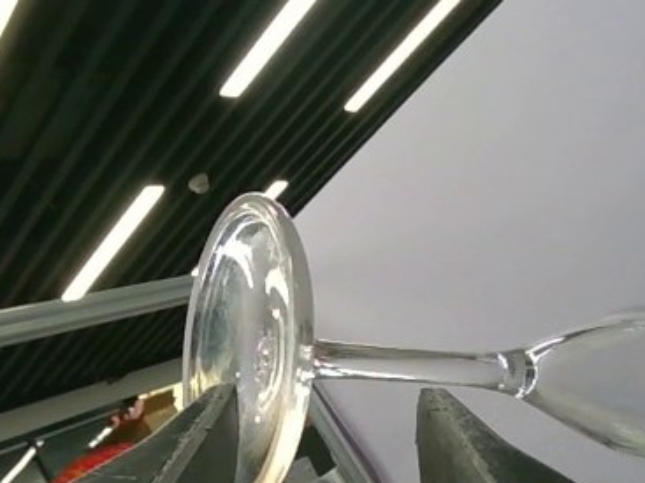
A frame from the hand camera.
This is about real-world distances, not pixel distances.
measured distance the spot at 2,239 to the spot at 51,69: 0.88 metres.
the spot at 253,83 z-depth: 2.89 metres.
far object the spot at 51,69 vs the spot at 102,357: The spot at 102,357.
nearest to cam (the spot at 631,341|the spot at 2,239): The spot at 631,341.
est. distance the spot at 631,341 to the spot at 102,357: 4.39 metres.
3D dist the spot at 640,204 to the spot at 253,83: 2.31 metres.
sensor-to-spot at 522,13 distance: 0.81 metres.
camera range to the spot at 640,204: 0.75 metres.
